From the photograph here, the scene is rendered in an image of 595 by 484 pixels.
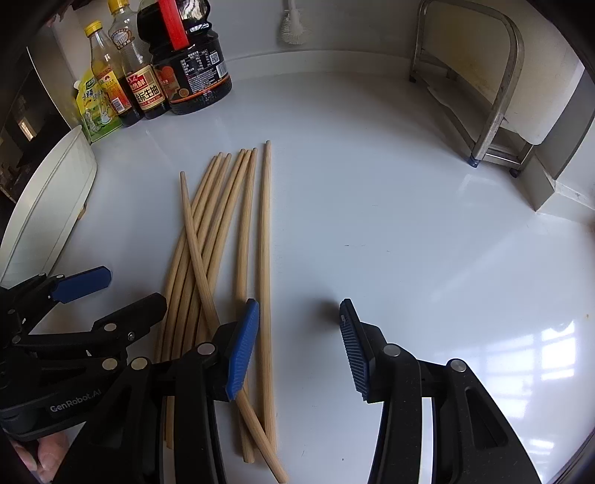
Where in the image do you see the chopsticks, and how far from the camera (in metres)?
(223,238), 0.152 metres

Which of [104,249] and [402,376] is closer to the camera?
[402,376]

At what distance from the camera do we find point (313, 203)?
0.162 meters

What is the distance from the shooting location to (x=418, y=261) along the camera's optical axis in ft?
0.443

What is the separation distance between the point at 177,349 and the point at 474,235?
0.225m

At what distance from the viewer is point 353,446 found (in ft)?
0.297

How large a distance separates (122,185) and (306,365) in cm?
27.3

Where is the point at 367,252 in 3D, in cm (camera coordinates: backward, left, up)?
(-14.1, -4.4, 0.0)

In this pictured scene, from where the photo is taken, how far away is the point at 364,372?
0.072m

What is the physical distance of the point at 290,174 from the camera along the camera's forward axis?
176mm

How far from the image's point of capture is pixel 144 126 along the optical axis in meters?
0.274

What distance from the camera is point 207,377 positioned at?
0.218ft

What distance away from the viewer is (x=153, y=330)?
5.08 inches

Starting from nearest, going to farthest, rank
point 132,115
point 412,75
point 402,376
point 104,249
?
point 402,376 < point 104,249 < point 412,75 < point 132,115

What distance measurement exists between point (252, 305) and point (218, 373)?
4.8 cm

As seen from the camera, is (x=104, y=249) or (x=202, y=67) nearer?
(x=104, y=249)

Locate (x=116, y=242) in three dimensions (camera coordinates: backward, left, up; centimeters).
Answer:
(-16.7, 17.4, 1.0)

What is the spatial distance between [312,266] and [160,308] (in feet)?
0.326

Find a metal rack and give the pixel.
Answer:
(495, 112)
